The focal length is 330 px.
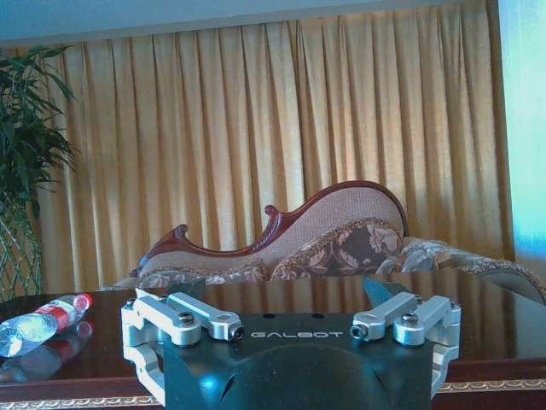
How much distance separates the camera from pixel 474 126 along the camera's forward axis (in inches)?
99.69

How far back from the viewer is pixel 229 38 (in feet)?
8.435

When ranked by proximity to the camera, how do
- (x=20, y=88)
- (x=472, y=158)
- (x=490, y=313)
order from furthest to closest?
(x=472, y=158) > (x=20, y=88) > (x=490, y=313)

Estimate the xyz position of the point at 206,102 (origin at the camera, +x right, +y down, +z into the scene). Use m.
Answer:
(-0.495, -0.815, 2.588)

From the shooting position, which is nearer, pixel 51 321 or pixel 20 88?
pixel 51 321

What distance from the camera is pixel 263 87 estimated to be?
2568mm

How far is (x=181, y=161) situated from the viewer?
2.605m

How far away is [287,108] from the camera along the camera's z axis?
2541 mm

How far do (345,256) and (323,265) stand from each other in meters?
0.124

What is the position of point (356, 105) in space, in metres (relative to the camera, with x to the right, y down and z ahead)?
(0.668, -0.785, 2.575)

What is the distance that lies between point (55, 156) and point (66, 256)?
863mm

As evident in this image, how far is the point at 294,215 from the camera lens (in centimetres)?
207.5

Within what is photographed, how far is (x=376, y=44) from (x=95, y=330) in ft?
8.836

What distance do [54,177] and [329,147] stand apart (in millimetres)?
2191

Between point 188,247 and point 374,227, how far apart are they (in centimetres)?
112.0

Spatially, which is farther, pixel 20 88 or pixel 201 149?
pixel 201 149

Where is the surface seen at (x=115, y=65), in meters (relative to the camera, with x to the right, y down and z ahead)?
(-1.215, -1.116, 2.609)

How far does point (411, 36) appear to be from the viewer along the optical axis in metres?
2.542

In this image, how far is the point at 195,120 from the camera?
2.594 metres

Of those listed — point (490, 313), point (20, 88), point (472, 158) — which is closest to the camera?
point (490, 313)

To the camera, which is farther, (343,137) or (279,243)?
(343,137)

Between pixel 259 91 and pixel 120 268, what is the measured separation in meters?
1.775

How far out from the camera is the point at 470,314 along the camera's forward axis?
567 millimetres
